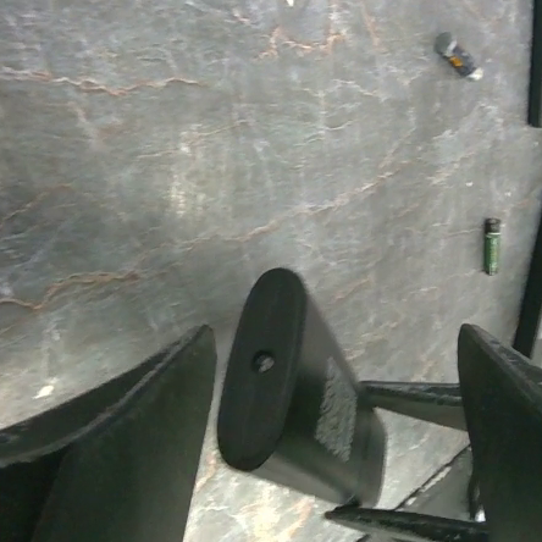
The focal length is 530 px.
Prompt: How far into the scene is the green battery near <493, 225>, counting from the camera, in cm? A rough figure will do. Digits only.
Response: 37

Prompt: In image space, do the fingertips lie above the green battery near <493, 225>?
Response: no

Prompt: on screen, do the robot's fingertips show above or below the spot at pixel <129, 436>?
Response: above

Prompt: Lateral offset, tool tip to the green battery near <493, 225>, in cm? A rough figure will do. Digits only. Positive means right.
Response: 11

